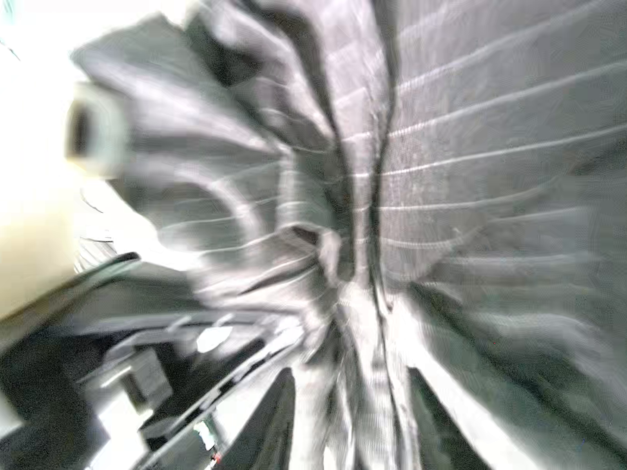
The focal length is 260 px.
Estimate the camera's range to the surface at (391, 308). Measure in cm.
12.7
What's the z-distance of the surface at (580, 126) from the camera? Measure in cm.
5.5
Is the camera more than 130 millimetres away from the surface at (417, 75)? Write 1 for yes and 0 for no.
0
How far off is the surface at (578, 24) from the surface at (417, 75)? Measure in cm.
3.5
